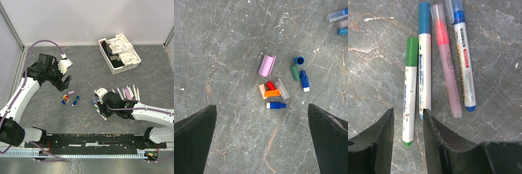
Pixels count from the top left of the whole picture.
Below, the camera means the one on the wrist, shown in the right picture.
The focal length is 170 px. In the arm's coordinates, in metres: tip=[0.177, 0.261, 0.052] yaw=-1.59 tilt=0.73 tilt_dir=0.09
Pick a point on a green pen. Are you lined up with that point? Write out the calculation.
Green pen: pixel (410, 77)
Where the gripper would land if lowered straight down: (412, 102)
Error right in the picture ≈ -0.002 m
Error up in the picture ≈ 0.029 m
Picture right, in the arm's axes = (cos(yaw), sin(yaw)) = (cos(-1.59), sin(-1.59)) = (-0.019, -1.000)
Picture up, in the arm's axes = (-sin(yaw), cos(yaw)) = (1.000, -0.019)
Move = error right · picture right + error up · picture up = -0.002 · (-0.019, -1.000) + 0.029 · (1.000, -0.019) = (0.029, 0.001) m
Target = tip + move = (0.177, 0.261) + (0.029, 0.001) = (0.206, 0.262) m
Length of the move = √(0.029² + 0.001²) = 0.029 m
Lined up (within 0.02 m)? 0.029 ≥ 0.02, so no
